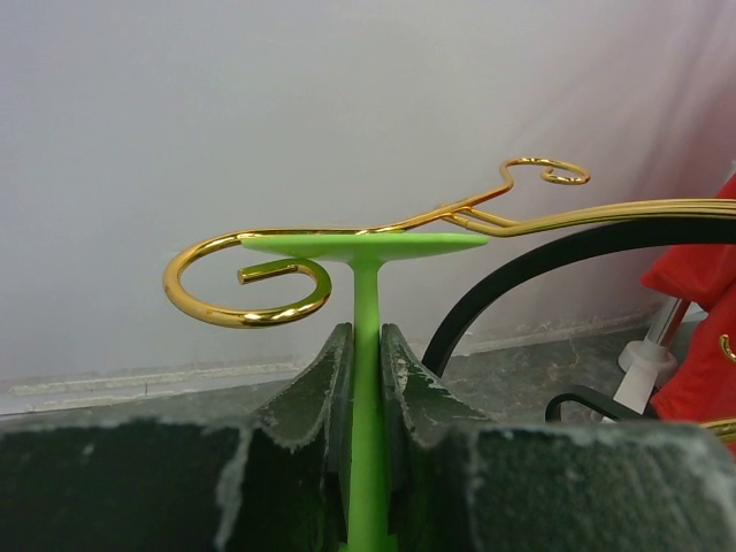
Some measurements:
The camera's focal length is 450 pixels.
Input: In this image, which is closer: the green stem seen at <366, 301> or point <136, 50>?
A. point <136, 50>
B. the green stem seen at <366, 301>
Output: B. the green stem seen at <366, 301>
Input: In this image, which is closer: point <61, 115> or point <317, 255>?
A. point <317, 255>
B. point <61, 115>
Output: A. point <317, 255>
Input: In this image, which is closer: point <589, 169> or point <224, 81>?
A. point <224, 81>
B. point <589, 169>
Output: A. point <224, 81>
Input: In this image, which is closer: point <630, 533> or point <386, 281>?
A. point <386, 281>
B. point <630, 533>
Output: B. point <630, 533>
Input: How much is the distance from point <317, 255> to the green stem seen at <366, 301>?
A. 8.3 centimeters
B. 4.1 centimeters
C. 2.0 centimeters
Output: C. 2.0 centimeters
